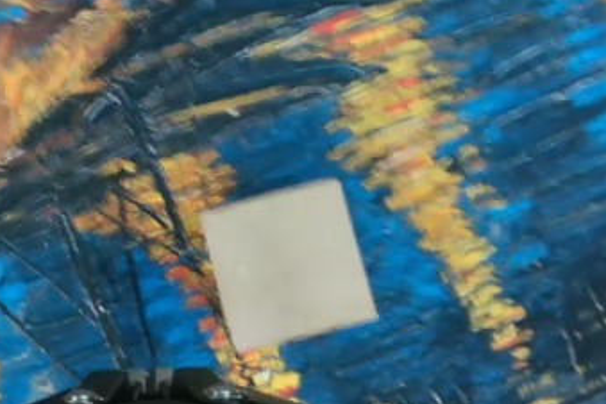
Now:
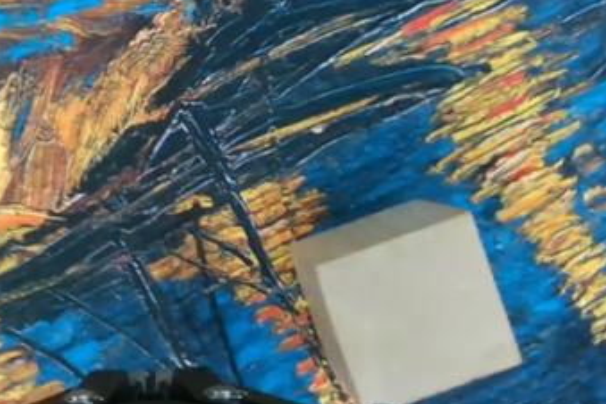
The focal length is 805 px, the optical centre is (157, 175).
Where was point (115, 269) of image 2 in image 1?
[46, 219]
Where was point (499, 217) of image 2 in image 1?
[388, 204]
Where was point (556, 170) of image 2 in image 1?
[443, 167]
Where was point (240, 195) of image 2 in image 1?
[159, 163]
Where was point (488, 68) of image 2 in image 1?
[384, 70]
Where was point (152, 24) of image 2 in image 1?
[92, 6]
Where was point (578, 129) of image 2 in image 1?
[465, 132]
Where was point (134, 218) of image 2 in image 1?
[66, 176]
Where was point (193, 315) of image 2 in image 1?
[110, 267]
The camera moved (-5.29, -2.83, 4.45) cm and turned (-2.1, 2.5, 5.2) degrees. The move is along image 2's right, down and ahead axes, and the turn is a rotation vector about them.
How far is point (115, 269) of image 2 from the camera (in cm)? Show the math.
In image 1: (46, 219)
Lens distortion: small
Without the rotation = (46, 219) rotated by (2.1, -2.5, -5.2) degrees = (13, 201)
Disparity in x = 13 - 115 = -102 px
Pixels from centre = 13 - 157 = -144 px
Depth = (focal length × move right - pixels from centre × move ahead) / disparity = (805 × (-5.29) - (-144) × 4.45) / (-102) = (-4258.45 - (-640.8)) / (-102) = -3617.65 / (-102) = 35.5 cm
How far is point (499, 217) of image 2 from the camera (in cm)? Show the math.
In image 1: (388, 204)
Lens distortion: small
Without the rotation = (388, 204) rotated by (2.1, -2.5, -5.2) degrees = (351, 155)
Disparity in x = 351 - 499 = -148 px
Pixels from centre = 351 - 157 = 194 px
Depth = (focal length × move right - pixels from centre × move ahead) / disparity = (805 × (-5.29) - 194 × 4.45) / (-148) = (-4258.45 - 863.3) / (-148) = -5121.75 / (-148) = 34.6 cm
